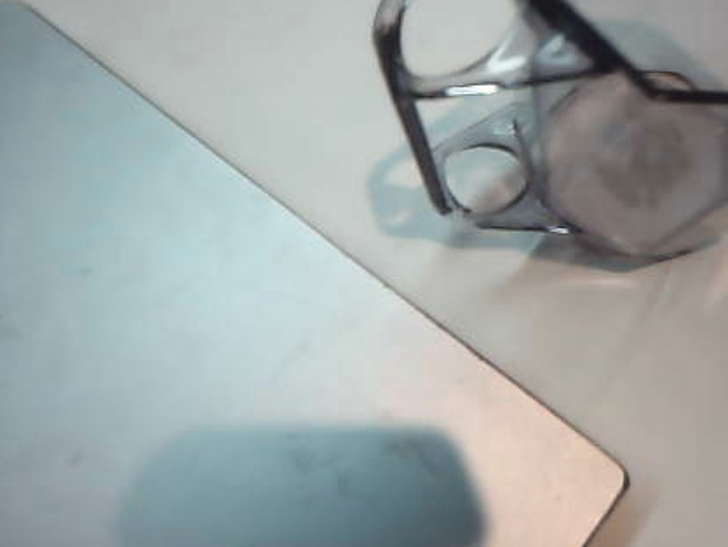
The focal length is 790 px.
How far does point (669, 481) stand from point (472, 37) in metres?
0.142

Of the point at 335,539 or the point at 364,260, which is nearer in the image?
the point at 335,539

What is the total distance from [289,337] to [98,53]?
0.394 feet

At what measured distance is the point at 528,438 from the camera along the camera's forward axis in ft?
0.624

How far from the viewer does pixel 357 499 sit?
19.2 centimetres

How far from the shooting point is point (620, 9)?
23.8 cm

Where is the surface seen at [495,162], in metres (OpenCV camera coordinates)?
(0.039, -0.033, 0.230)

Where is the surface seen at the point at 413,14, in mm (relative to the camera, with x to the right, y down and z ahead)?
(16, -81, 248)

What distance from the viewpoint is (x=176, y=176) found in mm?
220

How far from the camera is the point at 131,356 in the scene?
8.23 inches

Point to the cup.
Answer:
(648, 54)

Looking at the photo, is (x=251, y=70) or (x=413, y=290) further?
(x=251, y=70)

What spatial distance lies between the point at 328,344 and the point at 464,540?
58 millimetres

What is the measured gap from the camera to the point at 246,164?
0.792 ft

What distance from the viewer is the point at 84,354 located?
0.211 m

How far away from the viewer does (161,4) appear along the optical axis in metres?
0.260

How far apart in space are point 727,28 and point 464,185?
0.309 ft
